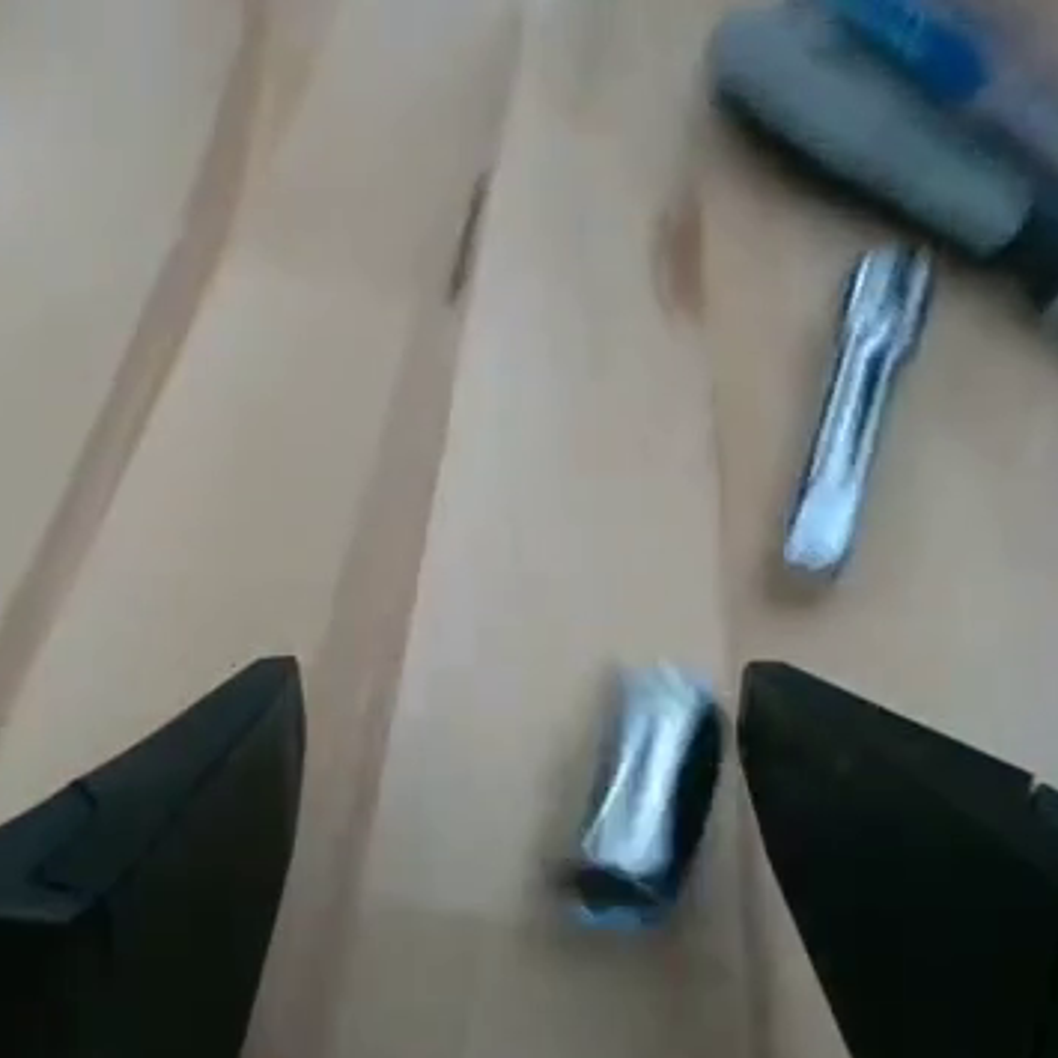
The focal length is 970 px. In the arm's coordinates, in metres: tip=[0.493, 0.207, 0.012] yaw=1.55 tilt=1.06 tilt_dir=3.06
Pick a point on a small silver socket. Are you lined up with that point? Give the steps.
Small silver socket: at (642, 782)
Spot straight below the gripper: (513, 756)
Gap right in the image ≈ 0.012 m
Gap up in the image ≈ -0.007 m
Image right, in the arm's axes = (cos(yaw), sin(yaw)) = (cos(1.55), sin(1.55)) = (0.021, 1.000)
Image up, in the arm's axes = (-sin(yaw), cos(yaw)) = (-1.000, 0.021)
Move = gap right × image right + gap up × image up = 0.012 × (0.021, 1.000) + (-0.007) × (-1.000, 0.021) = (0.007, 0.012) m
Goal = tip + move = (0.493, 0.207) + (0.007, 0.012) = (0.500, 0.219) m
Length of the move = √(0.007² + 0.012²) = 0.014 m
Lined up (within 0.02 m)? 0.014 < 0.02, so yes
